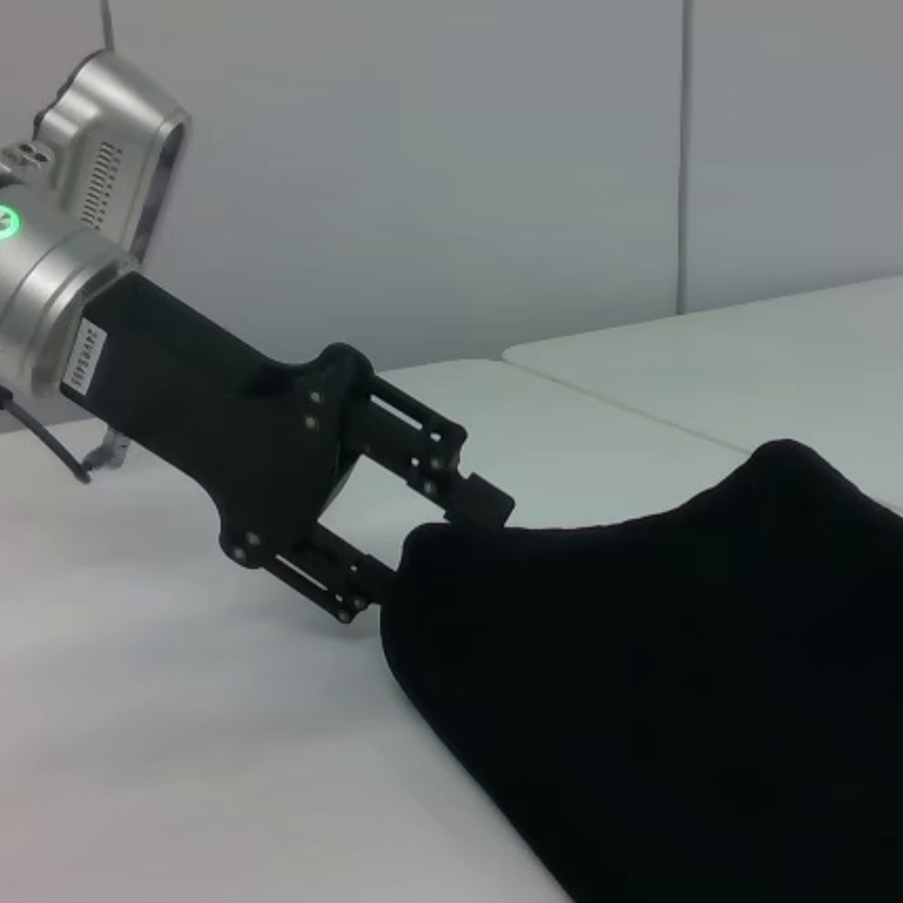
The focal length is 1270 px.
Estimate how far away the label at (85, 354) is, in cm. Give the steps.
True span: about 2.2 cm
Edge pixels: (74, 389), (95, 325)
Span in the image = sqrt((95 - 74)^2 + (389 - 325)^2) = 67 px
Depth = focal length * true span / span in the image = 1270 * 2.2 / 67 = 41.7 cm
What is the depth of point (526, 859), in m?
0.328
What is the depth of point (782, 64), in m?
0.935
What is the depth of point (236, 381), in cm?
40.2
